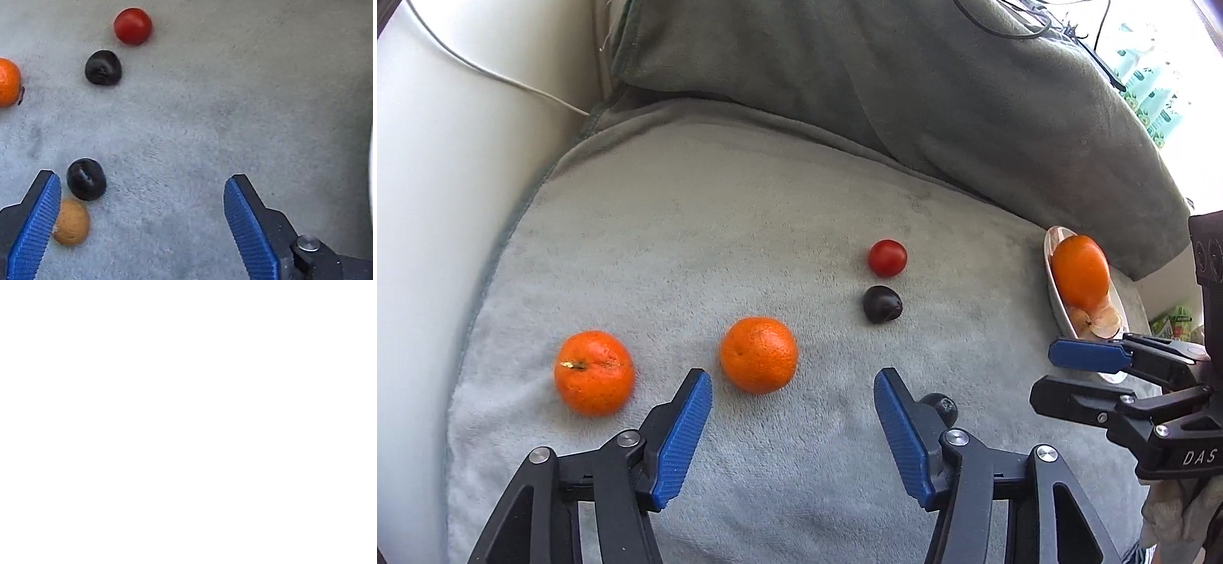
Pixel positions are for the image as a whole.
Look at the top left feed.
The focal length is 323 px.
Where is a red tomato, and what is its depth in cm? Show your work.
Pixel: (132, 26)
Endpoints: (114, 33), (151, 20)
Span in pixels = sqrt((151 - 114)^2 + (33 - 20)^2) = 39 px
Real span ≈ 2.5 cm
Distance = focal length * real span / span in pixels = 323 * 2.5 / 39 = 20.7 cm
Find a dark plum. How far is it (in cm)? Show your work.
Pixel: (103, 68)
Endpoints: (84, 68), (122, 68)
Span in pixels = 122 - 84 = 38 px
Real span ≈ 2.4 cm
Distance = focal length * real span / span in pixels = 323 * 2.4 / 38 = 20.4 cm
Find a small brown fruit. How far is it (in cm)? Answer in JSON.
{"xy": [71, 222], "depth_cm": 16.6}
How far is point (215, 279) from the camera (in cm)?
14.5
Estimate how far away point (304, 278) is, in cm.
6.2
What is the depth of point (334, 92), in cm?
16.0
